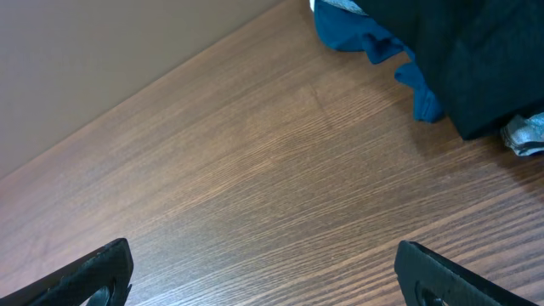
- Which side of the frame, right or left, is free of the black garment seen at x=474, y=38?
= left
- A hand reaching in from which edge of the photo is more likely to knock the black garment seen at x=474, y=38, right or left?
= right
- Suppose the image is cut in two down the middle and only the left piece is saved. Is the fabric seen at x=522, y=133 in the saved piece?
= no
